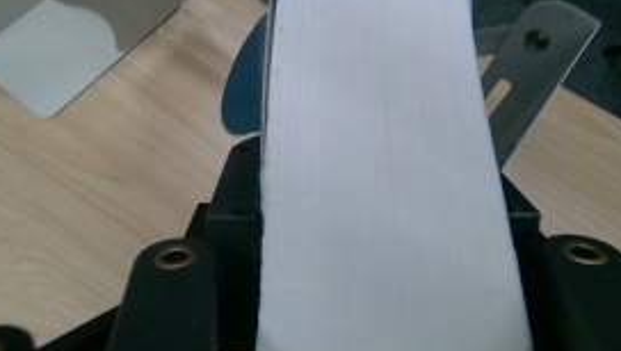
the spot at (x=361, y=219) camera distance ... 0.073 m
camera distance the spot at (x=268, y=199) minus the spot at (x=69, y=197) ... -0.244 m
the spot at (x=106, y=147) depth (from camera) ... 0.331 m
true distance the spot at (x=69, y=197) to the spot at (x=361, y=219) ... 0.293 m
